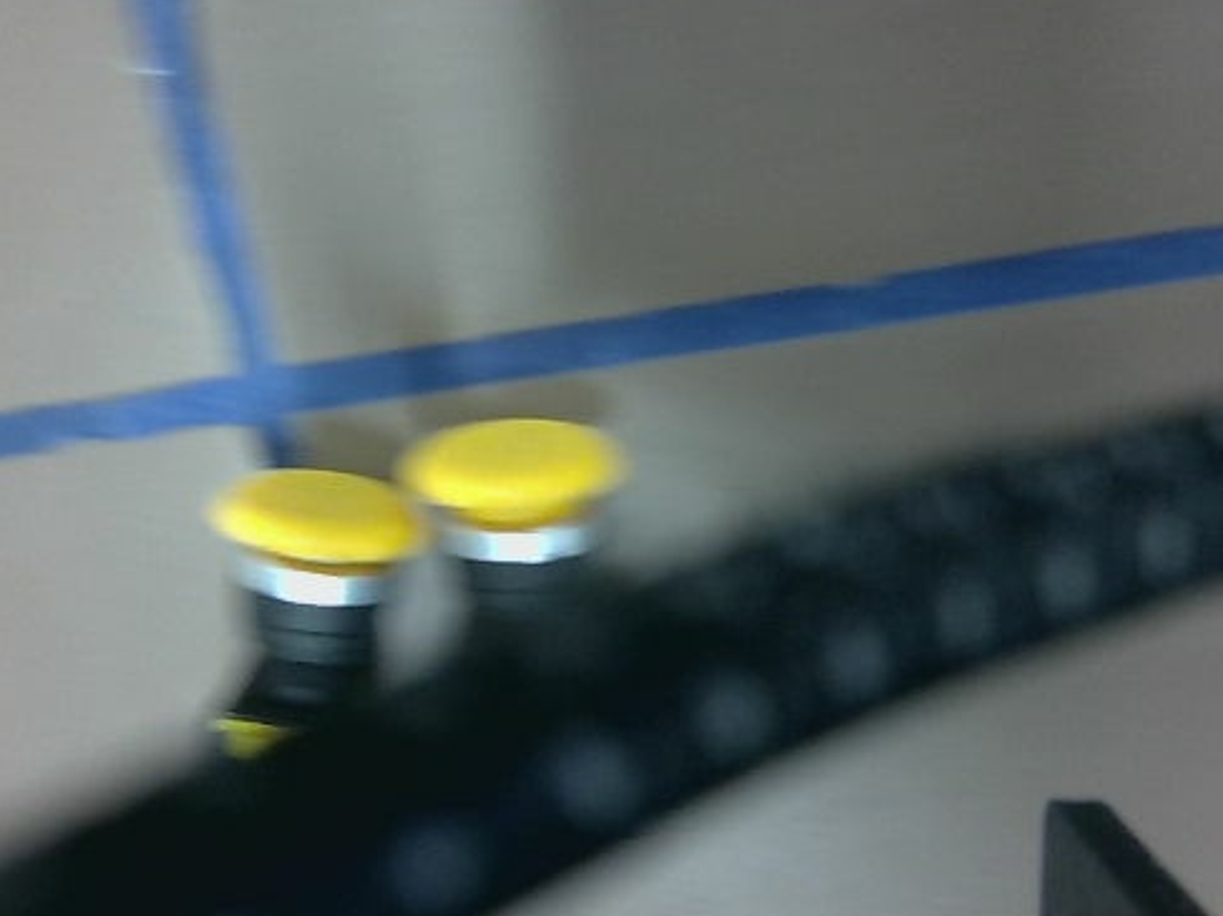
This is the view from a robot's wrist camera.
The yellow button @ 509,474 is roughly 22 millimeters across.
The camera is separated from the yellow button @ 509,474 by 233 millimeters.
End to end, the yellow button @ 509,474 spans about 47 millimeters.
